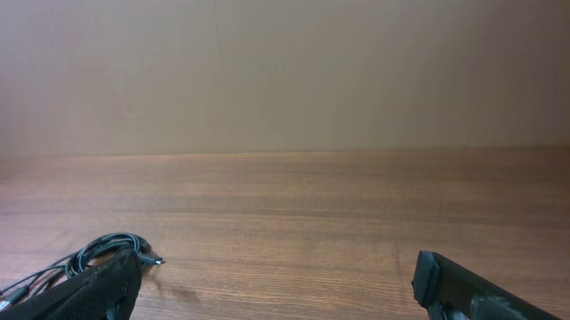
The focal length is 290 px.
How far away does the surface at (x=101, y=294) sit from the point where this was shot?
[1] 0.07 meters
[2] 0.05 meters
[3] 0.11 meters
[4] 0.15 meters
=> 1
Need depth of the surface at (x=280, y=130) from the camera.
[1] 1.03 meters
[2] 0.63 meters
=> 2
Is it the case that the surface at (x=533, y=141) is closer to the camera than the surface at (x=263, y=234)?
[1] No
[2] Yes
=> 1
